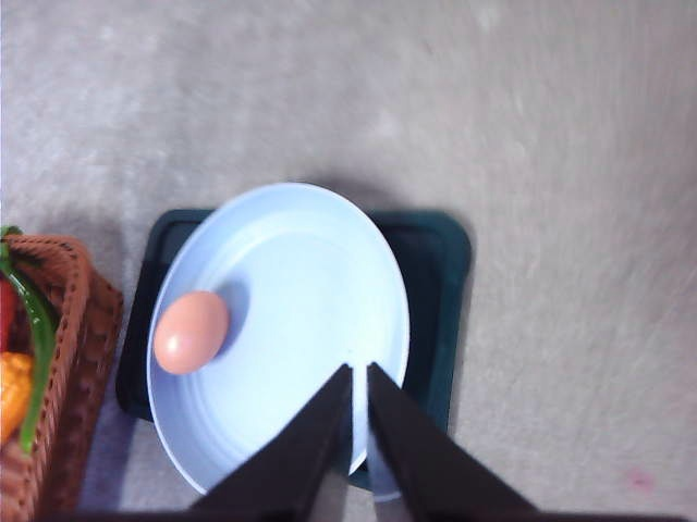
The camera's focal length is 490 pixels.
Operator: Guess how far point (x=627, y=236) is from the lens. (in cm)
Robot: 25.3 centimetres
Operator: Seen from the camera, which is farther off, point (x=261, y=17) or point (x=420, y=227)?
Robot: point (x=261, y=17)
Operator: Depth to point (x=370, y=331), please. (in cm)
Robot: 29.5 centimetres
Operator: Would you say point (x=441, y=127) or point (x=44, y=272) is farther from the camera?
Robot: point (x=44, y=272)
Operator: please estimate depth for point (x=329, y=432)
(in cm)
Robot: 8.6 centimetres
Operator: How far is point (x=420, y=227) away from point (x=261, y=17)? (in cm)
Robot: 24.7 centimetres
